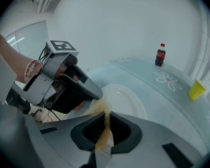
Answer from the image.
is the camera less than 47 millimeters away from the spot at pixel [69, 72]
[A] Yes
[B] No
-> [B]
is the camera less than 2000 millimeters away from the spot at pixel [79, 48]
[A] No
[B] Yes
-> [B]
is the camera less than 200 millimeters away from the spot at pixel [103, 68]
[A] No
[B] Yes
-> [A]
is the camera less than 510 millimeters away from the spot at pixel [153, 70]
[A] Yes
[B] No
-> [A]
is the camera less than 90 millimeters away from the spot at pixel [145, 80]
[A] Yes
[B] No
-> [B]
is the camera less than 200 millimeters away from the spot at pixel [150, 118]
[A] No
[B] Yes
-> [B]
